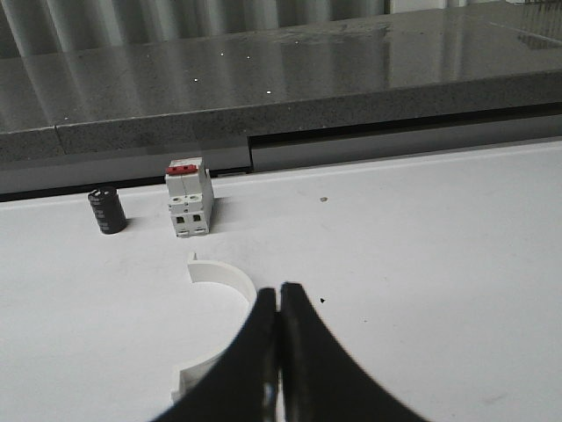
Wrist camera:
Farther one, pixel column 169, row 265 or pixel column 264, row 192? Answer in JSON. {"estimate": "pixel column 264, row 192"}
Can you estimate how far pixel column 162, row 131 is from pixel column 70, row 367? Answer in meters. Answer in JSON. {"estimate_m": 0.298}
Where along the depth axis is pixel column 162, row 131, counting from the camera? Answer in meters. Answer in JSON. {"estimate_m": 0.540}
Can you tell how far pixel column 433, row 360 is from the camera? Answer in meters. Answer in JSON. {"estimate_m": 0.302}
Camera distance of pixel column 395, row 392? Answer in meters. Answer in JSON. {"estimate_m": 0.284}
